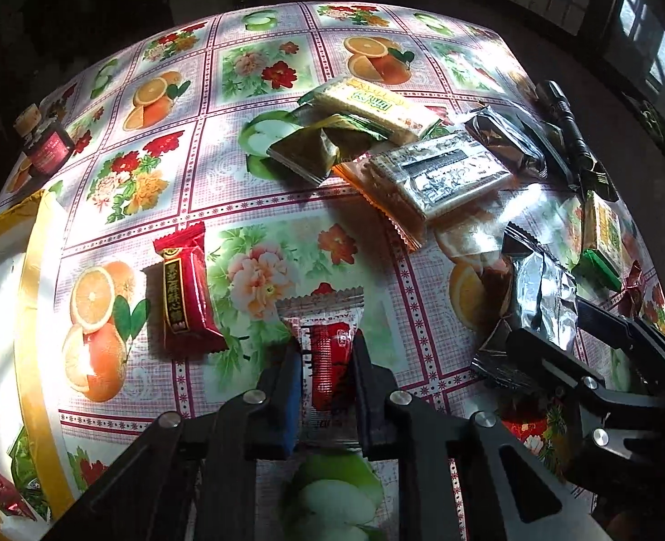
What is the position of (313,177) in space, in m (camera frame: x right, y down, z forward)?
(-0.011, -0.055, 0.159)

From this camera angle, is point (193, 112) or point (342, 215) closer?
point (342, 215)

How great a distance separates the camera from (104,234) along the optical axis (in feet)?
0.490

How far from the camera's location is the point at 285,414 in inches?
2.72

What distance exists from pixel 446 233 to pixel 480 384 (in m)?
0.091

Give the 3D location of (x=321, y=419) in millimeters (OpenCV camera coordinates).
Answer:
(-4, 56, 95)

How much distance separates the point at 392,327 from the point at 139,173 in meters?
0.216

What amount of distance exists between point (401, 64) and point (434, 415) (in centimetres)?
31.1

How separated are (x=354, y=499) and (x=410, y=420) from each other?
0.241 ft

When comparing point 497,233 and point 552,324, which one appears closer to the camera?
point 552,324

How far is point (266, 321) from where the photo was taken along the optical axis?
13.2 centimetres

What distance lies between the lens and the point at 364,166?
0.524 feet

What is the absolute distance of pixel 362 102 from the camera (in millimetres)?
186

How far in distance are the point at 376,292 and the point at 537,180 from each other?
0.664 ft

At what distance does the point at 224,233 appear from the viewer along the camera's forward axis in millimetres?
152

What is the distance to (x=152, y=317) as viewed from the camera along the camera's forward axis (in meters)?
0.128

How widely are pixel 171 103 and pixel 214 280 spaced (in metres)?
0.218

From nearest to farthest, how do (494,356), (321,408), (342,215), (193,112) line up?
(321,408), (494,356), (342,215), (193,112)

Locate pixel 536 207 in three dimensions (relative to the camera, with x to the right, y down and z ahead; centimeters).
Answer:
(17.0, -5.3, 18.3)

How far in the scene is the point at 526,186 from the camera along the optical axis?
0.633ft

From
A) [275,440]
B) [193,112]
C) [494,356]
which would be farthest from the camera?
[193,112]

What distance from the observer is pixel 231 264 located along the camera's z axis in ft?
0.471
